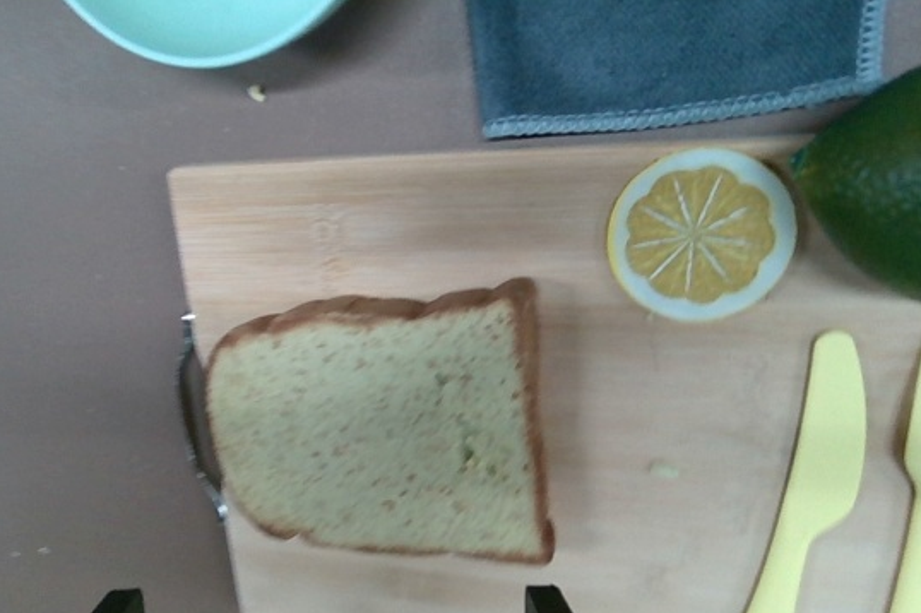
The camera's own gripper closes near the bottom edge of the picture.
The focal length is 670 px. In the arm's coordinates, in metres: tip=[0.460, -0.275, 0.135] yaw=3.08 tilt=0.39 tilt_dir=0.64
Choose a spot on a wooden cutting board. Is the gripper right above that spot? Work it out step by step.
Wooden cutting board: pixel (671, 418)
Spot straight below the gripper: (431, 415)
Error right in the image ~ 0.089 m
Error up in the image ~ 0.001 m
Image right, in the arm's axes = (cos(yaw), sin(yaw)) = (cos(3.08), sin(3.08)) = (-0.998, 0.062)
Image up, in the arm's axes = (-sin(yaw), cos(yaw)) = (-0.062, -0.998)
Move = error right * image right + error up * image up = 0.089 * (-0.998, 0.062) + 0.001 * (-0.062, -0.998) = (-0.089, 0.005) m
Target = tip + move = (0.460, -0.275) + (-0.089, 0.005) = (0.371, -0.270) m
Distance to move = sqrt((-0.089)**2 + 0.005**2) = 0.089 m
Lined up (within 0.02 m)? 0.089 >= 0.02, so no
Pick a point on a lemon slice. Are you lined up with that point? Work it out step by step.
Lemon slice: pixel (702, 225)
Spot straight below the gripper: (431, 415)
Error right in the image ~ 0.089 m
Error up in the image ~ 0.075 m
Image right, in the arm's axes = (cos(yaw), sin(yaw)) = (cos(3.08), sin(3.08)) = (-0.998, 0.062)
Image up, in the arm's axes = (-sin(yaw), cos(yaw)) = (-0.062, -0.998)
Move = error right * image right + error up * image up = 0.089 * (-0.998, 0.062) + 0.075 * (-0.062, -0.998) = (-0.093, -0.069) m
Target = tip + move = (0.460, -0.275) + (-0.093, -0.069) = (0.367, -0.344) m
Distance to move = sqrt((-0.093)**2 + (-0.069)**2) = 0.116 m
Lined up (within 0.02 m)? 0.116 >= 0.02, so no
